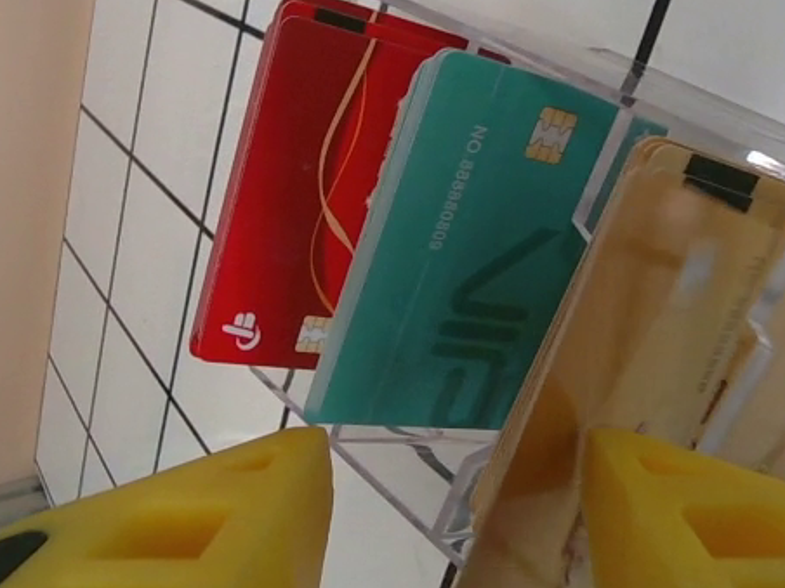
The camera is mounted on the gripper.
<question>What offset, measured in the gripper's frame, separates the fingertips from the teal card at x=450, y=241? Tell me briefly.</question>
<answer>0 centimetres left, 1 centimetre up and 5 centimetres forward in the gripper frame.</answer>
